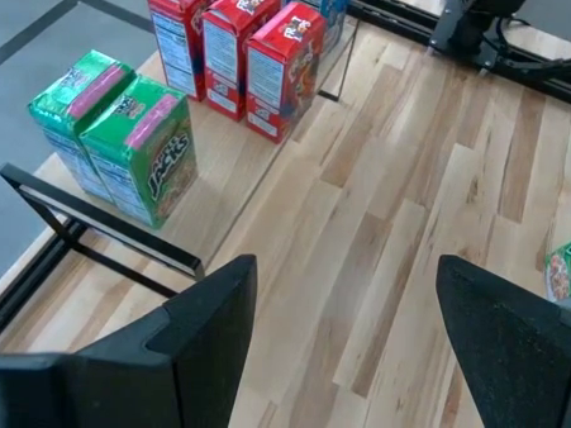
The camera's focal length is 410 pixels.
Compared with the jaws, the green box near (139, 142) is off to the left.
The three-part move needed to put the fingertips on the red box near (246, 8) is 7.3 cm to the left, 9.5 cm up and 30.4 cm forward.
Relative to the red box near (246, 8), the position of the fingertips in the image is lower.
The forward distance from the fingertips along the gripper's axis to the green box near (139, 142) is 19.0 cm.
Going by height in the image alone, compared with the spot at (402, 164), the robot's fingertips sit lower.
